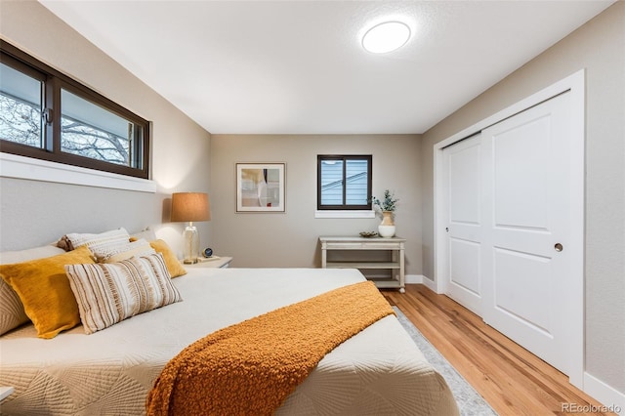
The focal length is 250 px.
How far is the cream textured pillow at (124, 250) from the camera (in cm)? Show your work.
Endpoints: (94, 257), (151, 245)
Real size ≈ 37.8 cm
Apparent size = sqrt((151 - 94)^2 + (257 - 245)^2) = 58 px
Distance from the camera = focal length * real size / apparent size = 250 * 37.8 / 58 = 162.9 cm
